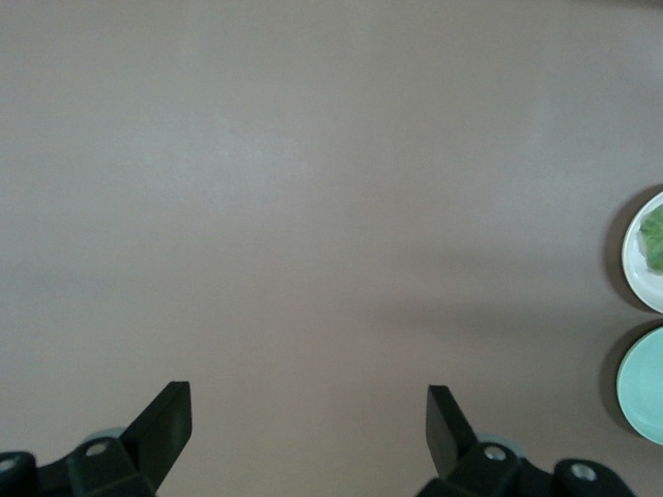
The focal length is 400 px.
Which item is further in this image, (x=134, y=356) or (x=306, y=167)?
(x=134, y=356)

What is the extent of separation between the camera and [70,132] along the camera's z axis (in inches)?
23.70

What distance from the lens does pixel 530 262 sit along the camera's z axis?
603mm

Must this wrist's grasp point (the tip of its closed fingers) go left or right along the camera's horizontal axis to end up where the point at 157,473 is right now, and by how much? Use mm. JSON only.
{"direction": "left", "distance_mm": 45}

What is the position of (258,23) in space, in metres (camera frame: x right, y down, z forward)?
(-0.110, -0.332, 0.575)

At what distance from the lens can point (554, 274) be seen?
60.4 cm

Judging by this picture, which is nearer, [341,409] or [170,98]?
[170,98]

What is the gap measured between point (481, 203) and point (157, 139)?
49.2 cm

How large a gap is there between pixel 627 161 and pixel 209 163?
0.615m

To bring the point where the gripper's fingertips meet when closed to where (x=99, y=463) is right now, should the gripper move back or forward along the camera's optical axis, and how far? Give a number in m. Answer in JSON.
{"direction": "back", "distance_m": 0.064}

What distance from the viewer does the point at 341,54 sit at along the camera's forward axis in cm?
57.7

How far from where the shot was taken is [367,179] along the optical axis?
59.7 cm

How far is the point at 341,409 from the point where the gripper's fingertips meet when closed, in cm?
51.1

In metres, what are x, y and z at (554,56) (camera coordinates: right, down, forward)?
(0.314, -0.281, 0.568)

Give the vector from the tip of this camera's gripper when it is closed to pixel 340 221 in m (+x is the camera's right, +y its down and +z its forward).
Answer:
(0.019, -0.110, 0.441)

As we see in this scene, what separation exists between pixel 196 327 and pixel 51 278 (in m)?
0.243

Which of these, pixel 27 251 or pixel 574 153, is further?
pixel 27 251

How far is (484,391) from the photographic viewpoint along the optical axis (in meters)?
0.629

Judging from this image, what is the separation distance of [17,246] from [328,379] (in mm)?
533

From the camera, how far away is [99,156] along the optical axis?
0.605 metres

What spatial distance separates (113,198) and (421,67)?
19.69 inches

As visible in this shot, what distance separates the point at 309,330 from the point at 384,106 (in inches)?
14.02

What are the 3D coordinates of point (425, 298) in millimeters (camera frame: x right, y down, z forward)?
(138, 70, 614)

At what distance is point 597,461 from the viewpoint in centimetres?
63.6

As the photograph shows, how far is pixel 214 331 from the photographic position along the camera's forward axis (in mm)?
631
